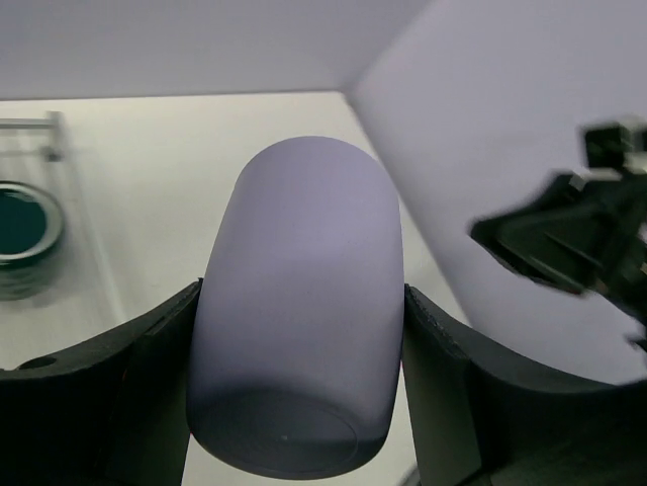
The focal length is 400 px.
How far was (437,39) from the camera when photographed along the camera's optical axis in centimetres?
76.7

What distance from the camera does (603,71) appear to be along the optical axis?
610mm

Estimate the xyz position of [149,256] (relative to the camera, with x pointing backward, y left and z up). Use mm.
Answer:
(-511, 224, -14)

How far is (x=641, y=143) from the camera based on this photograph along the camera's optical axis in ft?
1.050

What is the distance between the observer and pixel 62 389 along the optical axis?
63 millimetres

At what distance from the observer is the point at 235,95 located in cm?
70.7

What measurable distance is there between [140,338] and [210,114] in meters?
0.630

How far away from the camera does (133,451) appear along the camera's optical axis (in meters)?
0.087

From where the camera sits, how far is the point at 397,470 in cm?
60.4

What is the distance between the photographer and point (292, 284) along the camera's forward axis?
4.15 inches

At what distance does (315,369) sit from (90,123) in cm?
57.2

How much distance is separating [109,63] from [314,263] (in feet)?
1.768

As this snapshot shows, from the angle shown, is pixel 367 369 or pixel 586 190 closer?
pixel 367 369

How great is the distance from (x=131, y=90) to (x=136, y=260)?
0.258 metres

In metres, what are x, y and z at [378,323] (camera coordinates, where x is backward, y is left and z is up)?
(-0.109, -0.016, -0.021)

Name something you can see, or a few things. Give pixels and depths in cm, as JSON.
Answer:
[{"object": "lavender tumbler", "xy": [298, 294], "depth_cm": 10.4}]

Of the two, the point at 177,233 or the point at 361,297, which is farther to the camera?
the point at 177,233

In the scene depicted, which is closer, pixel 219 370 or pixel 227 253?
pixel 219 370
